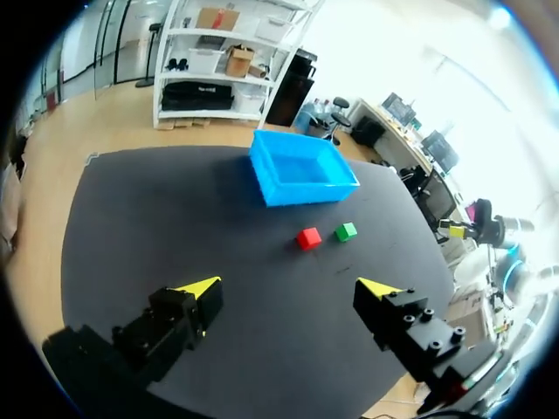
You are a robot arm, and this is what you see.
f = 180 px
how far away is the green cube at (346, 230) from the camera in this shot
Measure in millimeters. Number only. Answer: 372
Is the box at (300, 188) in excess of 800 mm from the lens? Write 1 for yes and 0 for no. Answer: 0
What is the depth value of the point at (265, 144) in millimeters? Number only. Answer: 407
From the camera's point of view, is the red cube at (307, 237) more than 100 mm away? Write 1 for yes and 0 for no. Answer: 1
